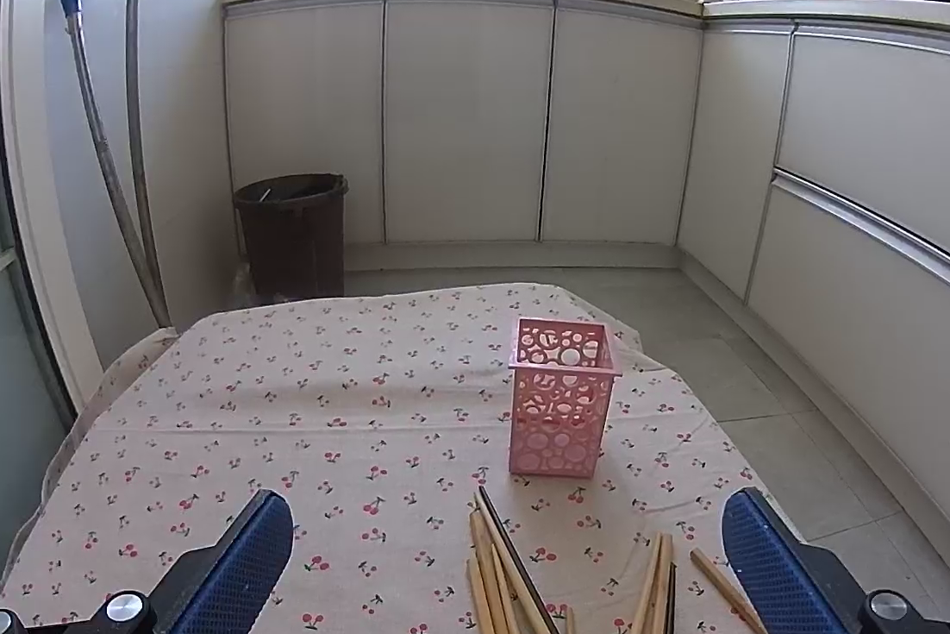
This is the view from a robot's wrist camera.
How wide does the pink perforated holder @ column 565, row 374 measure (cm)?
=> 6.8 centimetres
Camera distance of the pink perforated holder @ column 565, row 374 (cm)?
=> 35.8 centimetres
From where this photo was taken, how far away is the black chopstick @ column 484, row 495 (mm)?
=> 386 millimetres
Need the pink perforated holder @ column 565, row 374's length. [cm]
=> 12.0 centimetres
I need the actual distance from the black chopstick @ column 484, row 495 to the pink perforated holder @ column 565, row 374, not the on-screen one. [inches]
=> 4.4 inches
